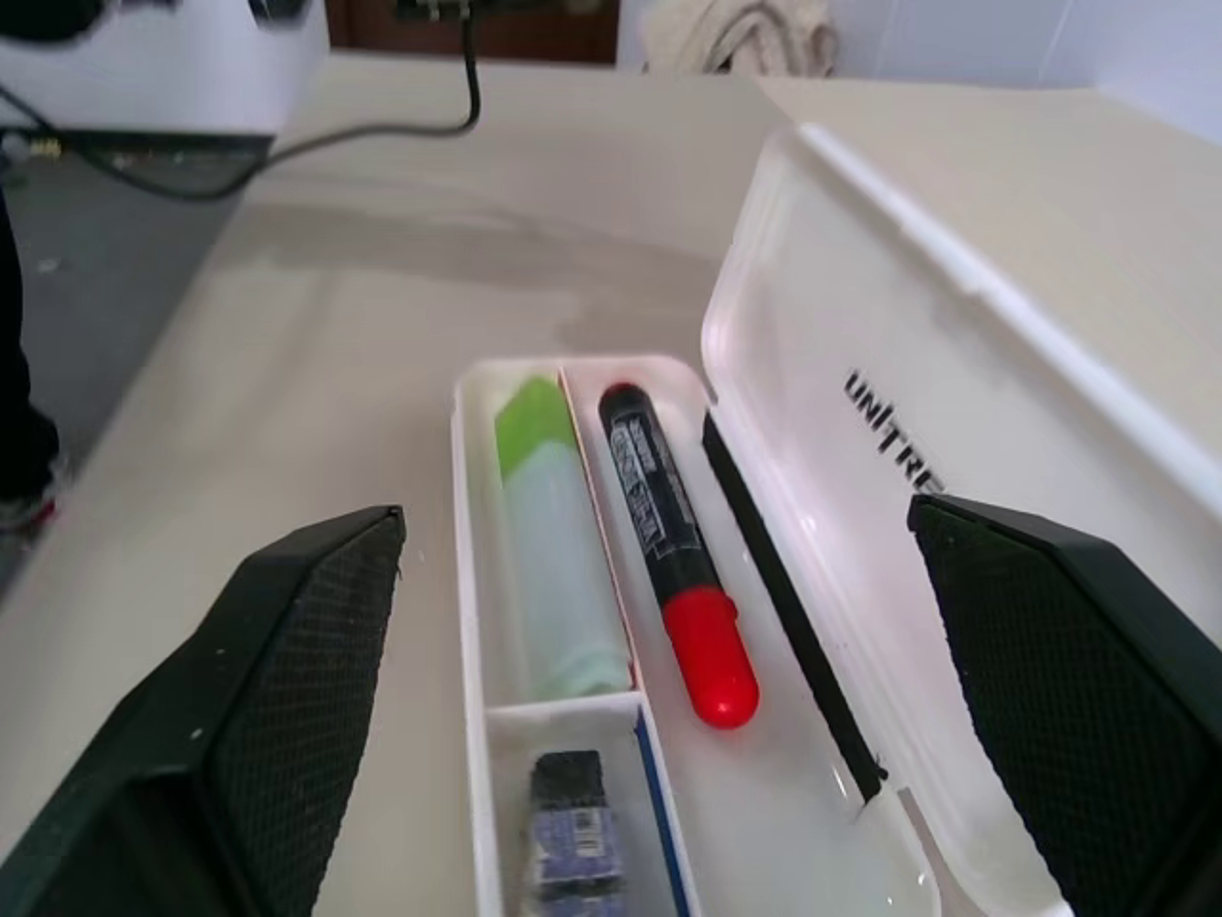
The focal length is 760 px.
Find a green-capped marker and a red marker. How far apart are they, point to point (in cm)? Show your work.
Green-capped marker: at (547, 539), depth ≈ 20.9 cm
Red marker: at (671, 543), depth ≈ 20.9 cm
Offset across the image ≈ 3.4 cm
Depth offset = 20.9 − 20.9 = 0.0 cm
Total distance = √(offset across the image² + depth offset²) = √(3.4² + 0.0²) = 3.4 cm
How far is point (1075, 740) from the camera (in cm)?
6.8
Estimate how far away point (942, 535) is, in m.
0.095
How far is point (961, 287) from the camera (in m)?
0.148
